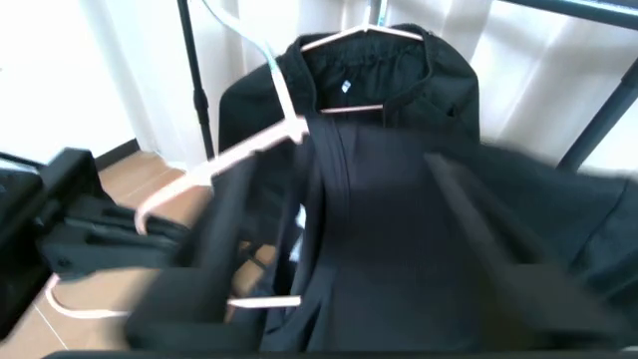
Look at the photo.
Operator: Which is farther from the spot the photo was taken from, the spot at pixel 87,331 or the spot at pixel 247,90?
Robot: spot at pixel 87,331
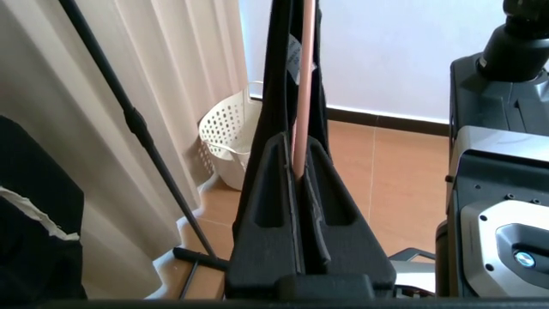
Operator: Which is farther from the spot the photo was taken from, the spot at pixel 190,38 or the spot at pixel 185,168?
Robot: spot at pixel 185,168
